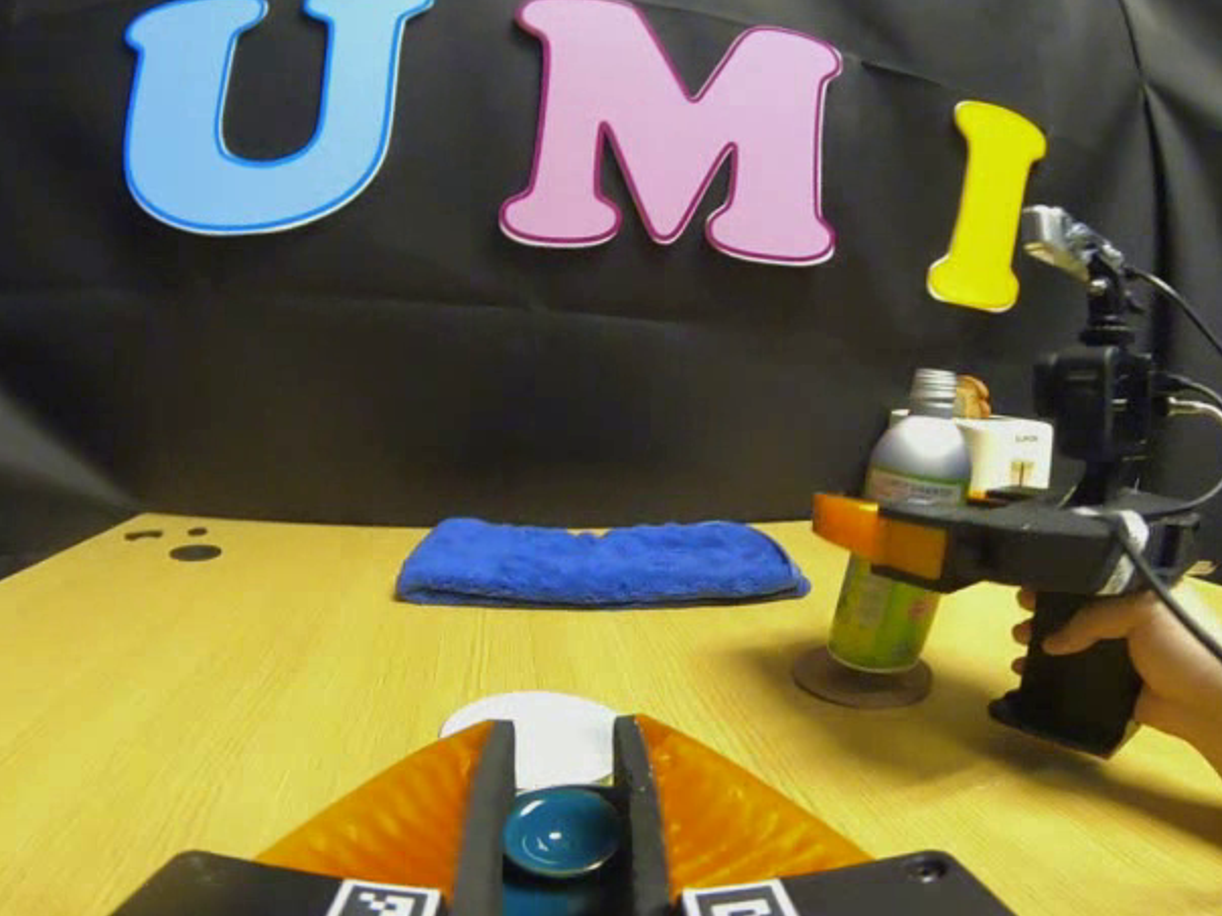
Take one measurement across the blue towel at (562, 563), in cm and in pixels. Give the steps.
Real size: about 34.1 cm
Edges: (406, 562), (795, 565)
Size in the image = sqrt((795 - 406)^2 + (565 - 562)^2) = 389 px
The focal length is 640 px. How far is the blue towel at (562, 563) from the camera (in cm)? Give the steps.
Depth = focal length * real size / size in the image = 640 * 34.1 / 389 = 56.1 cm
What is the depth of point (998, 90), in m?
0.611
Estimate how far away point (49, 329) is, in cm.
52.9
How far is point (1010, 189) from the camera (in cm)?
64.4
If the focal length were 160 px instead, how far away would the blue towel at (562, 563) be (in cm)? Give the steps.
Depth = focal length * real size / size in the image = 160 * 34.1 / 389 = 14.0 cm
